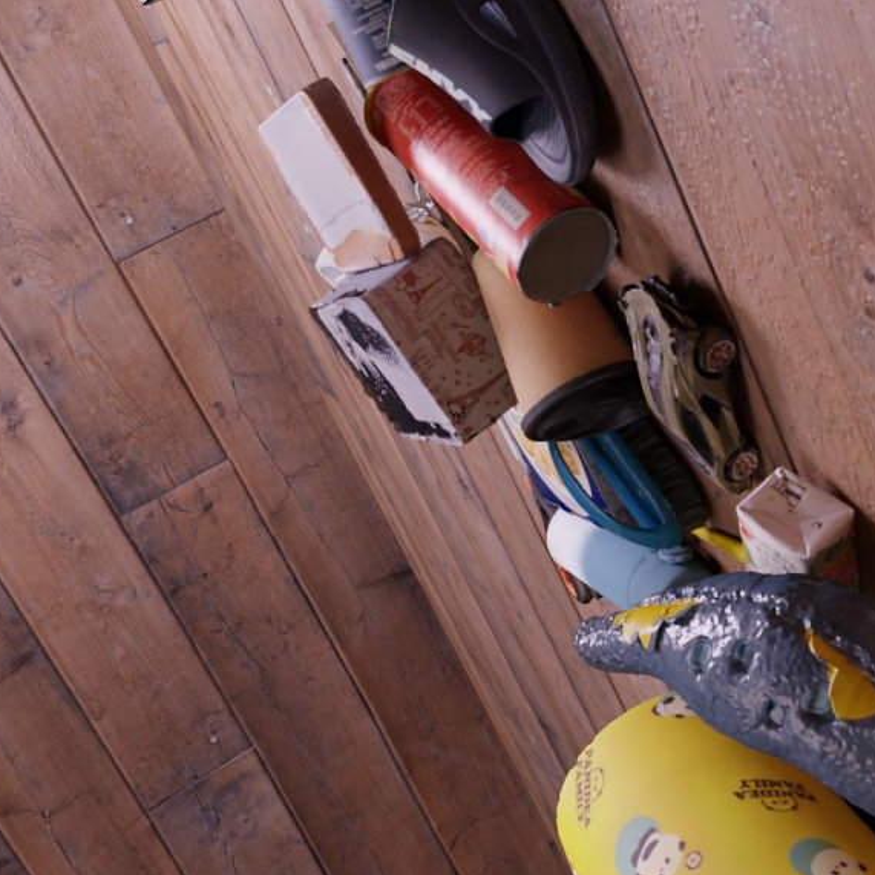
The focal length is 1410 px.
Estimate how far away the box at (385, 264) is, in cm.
101.0
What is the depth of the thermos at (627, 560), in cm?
108.6
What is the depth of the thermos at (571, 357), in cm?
91.4
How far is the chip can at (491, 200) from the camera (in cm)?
89.4
